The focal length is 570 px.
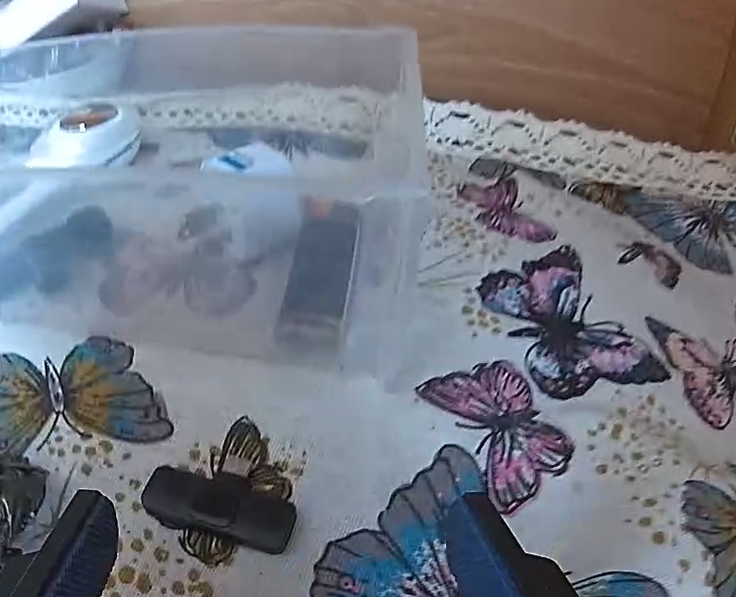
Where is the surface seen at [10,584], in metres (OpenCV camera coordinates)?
(-0.054, 0.043, 0.067)

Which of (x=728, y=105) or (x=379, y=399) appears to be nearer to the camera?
(x=379, y=399)

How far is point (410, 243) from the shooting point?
0.510 feet

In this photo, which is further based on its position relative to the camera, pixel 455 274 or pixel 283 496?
pixel 455 274

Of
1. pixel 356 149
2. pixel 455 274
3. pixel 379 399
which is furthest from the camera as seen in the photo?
pixel 356 149

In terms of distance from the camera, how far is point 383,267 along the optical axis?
16.2 cm

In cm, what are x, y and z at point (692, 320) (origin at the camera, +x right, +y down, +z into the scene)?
(14.7, 0.6, 22.9)

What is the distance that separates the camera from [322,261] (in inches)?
6.40

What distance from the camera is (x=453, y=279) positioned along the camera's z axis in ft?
0.768

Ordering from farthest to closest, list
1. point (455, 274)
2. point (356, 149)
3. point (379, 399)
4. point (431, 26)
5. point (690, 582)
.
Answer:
point (431, 26), point (356, 149), point (455, 274), point (379, 399), point (690, 582)

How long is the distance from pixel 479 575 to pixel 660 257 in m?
0.224

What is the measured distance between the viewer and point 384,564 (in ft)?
0.475

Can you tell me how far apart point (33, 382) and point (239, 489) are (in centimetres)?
8.9

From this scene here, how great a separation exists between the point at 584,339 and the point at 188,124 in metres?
0.260

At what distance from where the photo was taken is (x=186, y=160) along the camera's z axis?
304 mm

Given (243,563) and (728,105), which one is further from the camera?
(728,105)

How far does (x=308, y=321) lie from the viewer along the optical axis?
0.180 m

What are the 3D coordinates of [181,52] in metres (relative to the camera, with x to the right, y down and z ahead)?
(-0.096, -0.137, 0.281)

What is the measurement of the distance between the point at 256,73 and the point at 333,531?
0.250 m

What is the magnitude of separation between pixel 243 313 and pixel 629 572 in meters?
0.140

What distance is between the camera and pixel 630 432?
0.178m

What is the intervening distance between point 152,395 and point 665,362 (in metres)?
0.195

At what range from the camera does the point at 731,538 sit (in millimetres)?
138
